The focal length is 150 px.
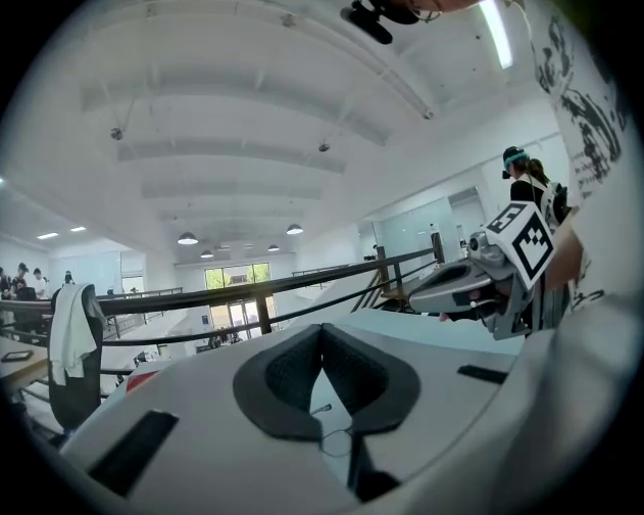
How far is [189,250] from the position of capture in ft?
15.72

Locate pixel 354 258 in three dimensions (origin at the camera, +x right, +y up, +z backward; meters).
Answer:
(1.039, -0.018, -4.823)

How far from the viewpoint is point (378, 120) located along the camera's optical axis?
2499mm

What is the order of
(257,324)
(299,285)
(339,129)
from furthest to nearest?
(339,129) > (299,285) > (257,324)

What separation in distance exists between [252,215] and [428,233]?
5885 millimetres

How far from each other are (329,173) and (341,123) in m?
1.99

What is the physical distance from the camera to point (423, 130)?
2357 millimetres

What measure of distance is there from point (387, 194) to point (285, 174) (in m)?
2.87

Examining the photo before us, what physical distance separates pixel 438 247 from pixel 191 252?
7.63 meters

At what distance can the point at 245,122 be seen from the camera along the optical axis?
2.13m

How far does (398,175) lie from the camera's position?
3.11 metres

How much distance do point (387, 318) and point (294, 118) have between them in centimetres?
351.3

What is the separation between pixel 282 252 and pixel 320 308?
553.8 cm

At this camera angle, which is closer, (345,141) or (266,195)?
(345,141)

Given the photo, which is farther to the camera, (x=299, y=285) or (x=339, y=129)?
(x=339, y=129)

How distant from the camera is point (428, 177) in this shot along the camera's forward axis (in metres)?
2.56

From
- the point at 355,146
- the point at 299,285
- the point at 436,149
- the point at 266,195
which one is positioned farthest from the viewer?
the point at 266,195

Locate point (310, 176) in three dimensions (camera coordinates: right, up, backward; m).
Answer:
(-0.347, 2.511, -4.381)

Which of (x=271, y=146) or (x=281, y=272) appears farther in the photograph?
(x=281, y=272)

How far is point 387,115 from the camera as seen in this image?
235.1 cm

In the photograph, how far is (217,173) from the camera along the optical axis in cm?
314.1

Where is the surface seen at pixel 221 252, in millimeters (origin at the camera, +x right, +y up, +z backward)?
(-3874, 153, -5332)

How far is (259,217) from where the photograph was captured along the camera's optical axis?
17.014 feet
